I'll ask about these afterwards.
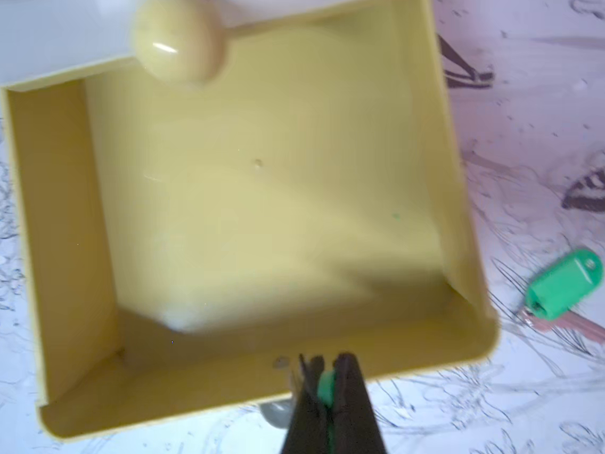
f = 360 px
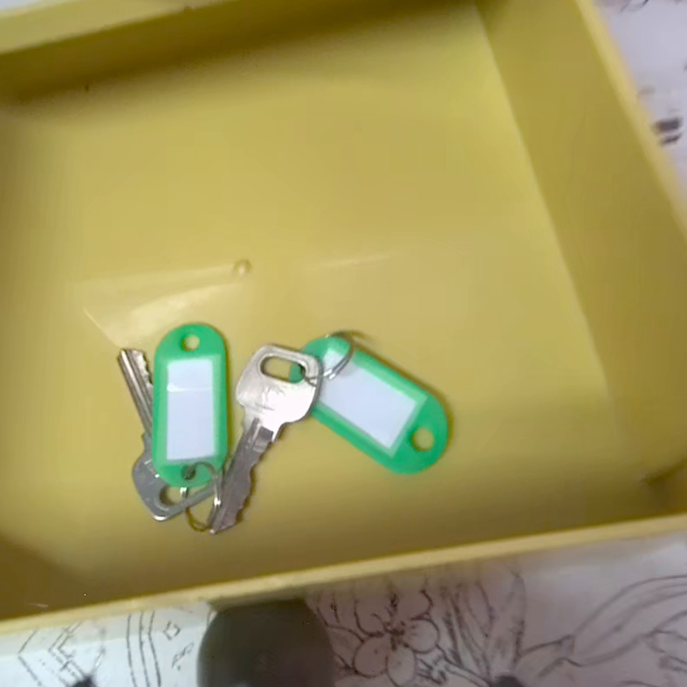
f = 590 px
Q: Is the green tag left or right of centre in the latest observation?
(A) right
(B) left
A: B
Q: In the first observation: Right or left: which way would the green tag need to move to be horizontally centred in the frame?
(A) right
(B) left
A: B
